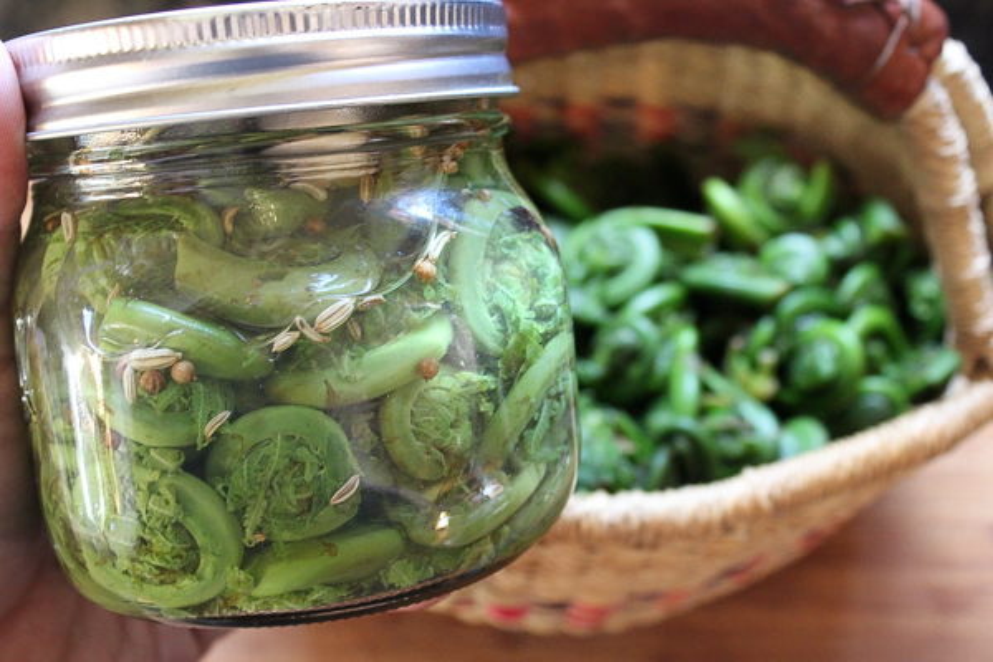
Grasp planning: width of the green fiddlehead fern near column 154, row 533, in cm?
About 2.6 cm
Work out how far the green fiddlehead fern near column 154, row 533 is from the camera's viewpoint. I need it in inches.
About 7.5 in
